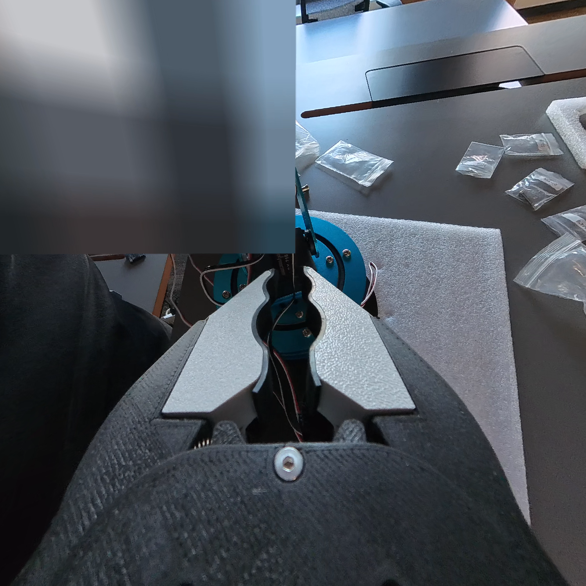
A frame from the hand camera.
nearest to cam (the surface at (468, 155)|the surface at (471, 289)):
surface at (471, 289)
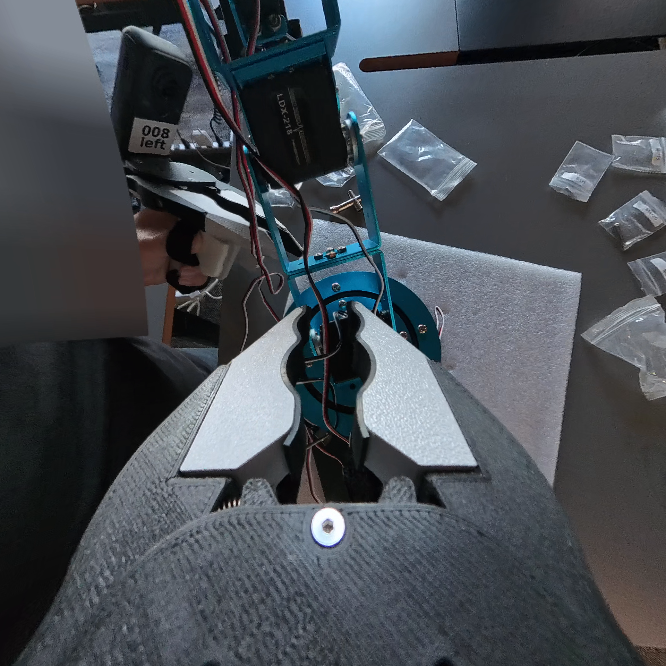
nearest to cam (the surface at (308, 67)|the surface at (336, 374)):
surface at (308, 67)
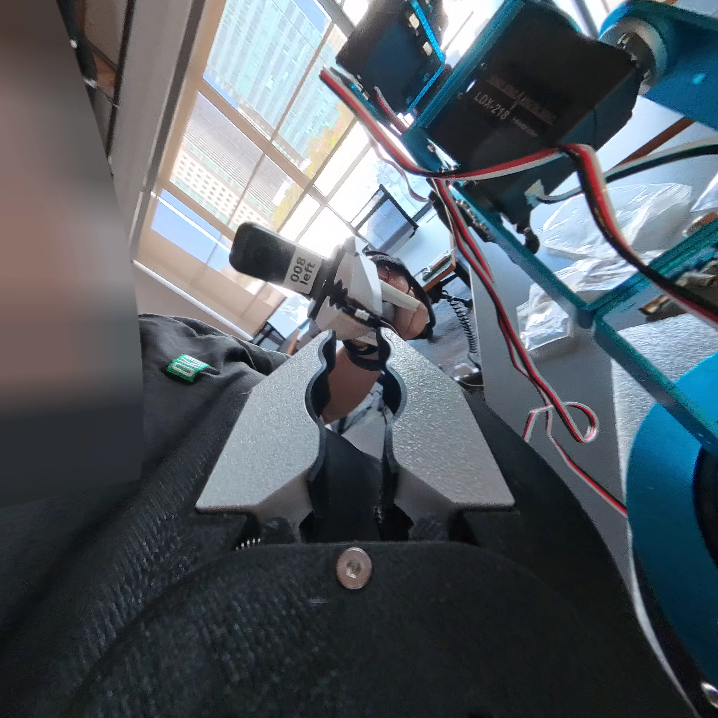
nearest to cam (the surface at (462, 252)|the surface at (147, 82)):
surface at (462, 252)
